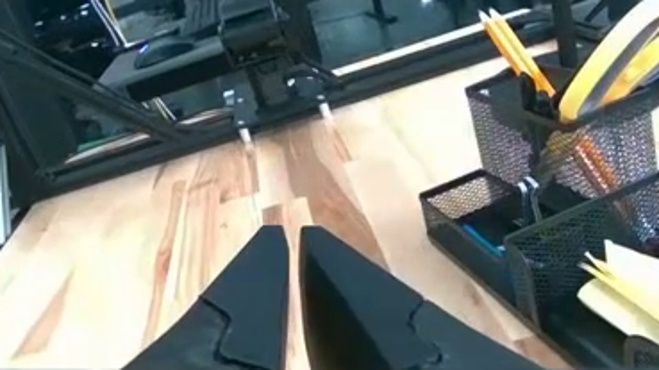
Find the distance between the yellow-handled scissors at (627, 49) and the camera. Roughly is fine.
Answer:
304 mm
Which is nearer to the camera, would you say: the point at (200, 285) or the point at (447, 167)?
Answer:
The point at (200, 285)
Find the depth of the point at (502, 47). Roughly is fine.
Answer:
399 mm
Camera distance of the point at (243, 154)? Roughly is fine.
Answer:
695 mm
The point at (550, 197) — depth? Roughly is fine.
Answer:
394 mm
